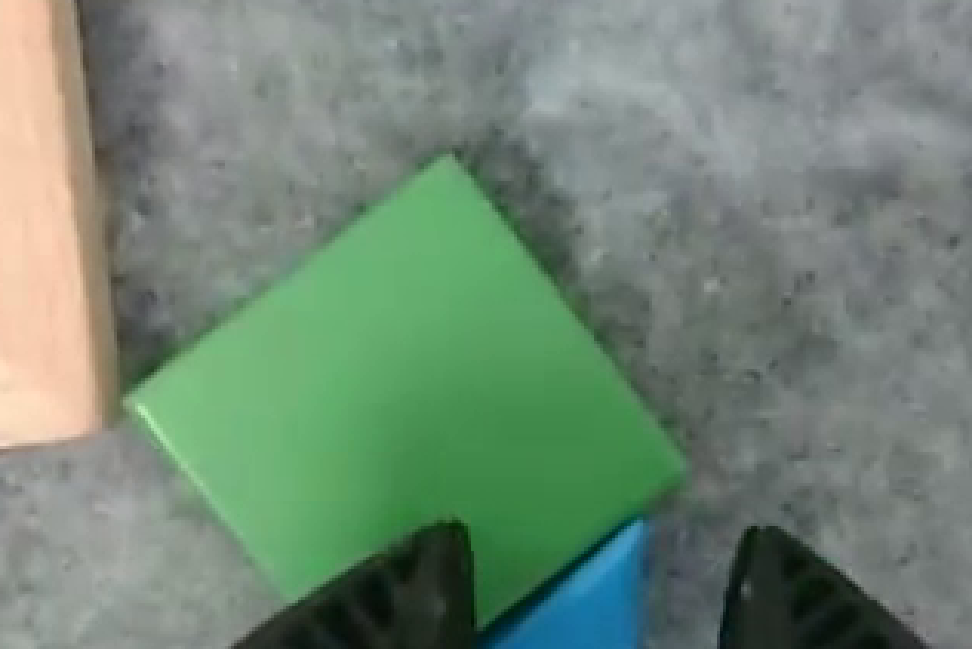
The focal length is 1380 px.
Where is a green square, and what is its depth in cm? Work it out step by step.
Pixel: (410, 382)
Opposite edges: (251, 552), (571, 312)
Apparent size = sqrt((571 - 251)**2 + (552 - 312)**2) = 400 px
Real size ~ 3.5 cm
Distance from the camera = focal length * real size / apparent size = 1380 * 3.5 / 400 = 12.1 cm
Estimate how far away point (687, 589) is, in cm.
13.2
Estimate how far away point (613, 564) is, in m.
0.123
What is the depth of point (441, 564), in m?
0.114
